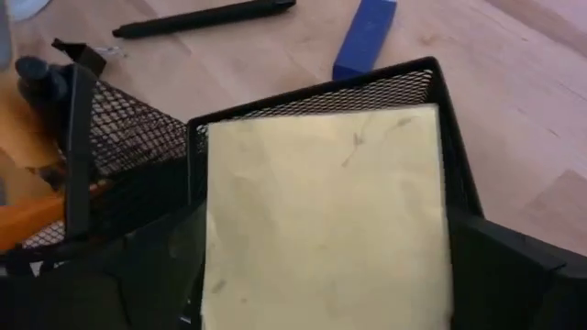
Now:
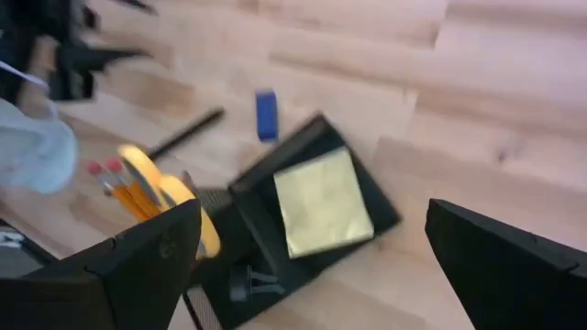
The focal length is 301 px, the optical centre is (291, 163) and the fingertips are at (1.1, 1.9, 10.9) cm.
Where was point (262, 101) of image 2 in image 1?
[367, 14]
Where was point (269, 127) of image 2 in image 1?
[359, 64]
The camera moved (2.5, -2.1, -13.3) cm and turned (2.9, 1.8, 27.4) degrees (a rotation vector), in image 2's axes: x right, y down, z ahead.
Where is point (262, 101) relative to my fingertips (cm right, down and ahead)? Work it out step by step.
In image 1: (367, 14)
Lens distortion: small
Corrected for the turn = (367, 14) rotated by (-2.9, -1.8, -27.4) degrees = (284, 17)
Disparity in y = 17 - 101 = -84 px
Pixels from centre = 17 - 163 = -146 px
Depth = (focal length · move down - pixels from centre · move ahead) / disparity = (301 · (-2.1) - (-146) · (-13.3)) / (-84) = (-632.1 - 1941.8) / (-84) = -2573.9 / (-84) = 30.6 cm
Right of the camera = (x - centre x) · depth / focal length = (262 - 291) · 30.6 / 301 = -2.9 cm
Down from the camera = (y - centre y) · depth / focal length = (101 - 163) · 30.6 / 301 = -6.3 cm
From the fingertips = (right, down, depth) - fingertips = (-2.9, -6.3, 30.6) - (1.1, 1.9, 10.9) = (-4.0, -8.2, 19.7) cm
Between the fingers? no
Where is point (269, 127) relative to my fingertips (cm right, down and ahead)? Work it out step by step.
In image 1: (359, 64)
Lens distortion: small
Corrected for the turn = (359, 64) rotated by (-2.9, -1.8, -27.4) degrees = (300, 63)
Disparity in y = 63 - 127 = -64 px
Pixels from centre = 63 - 163 = -100 px
Depth = (focal length · move down - pixels from centre · move ahead) / disparity = (301 · (-2.1) - (-100) · (-13.3)) / (-64) = (-632.1 - 1330) / (-64) = -1962.1 / (-64) = 30.7 cm
Right of the camera = (x - centre x) · depth / focal length = (269 - 291) · 30.7 / 301 = -2.2 cm
Down from the camera = (y - centre y) · depth / focal length = (127 - 163) · 30.7 / 301 = -3.7 cm
From the fingertips = (right, down, depth) - fingertips = (-2.2, -3.7, 30.7) - (1.1, 1.9, 10.9) = (-3.3, -5.6, 19.8) cm
Between the fingers? no
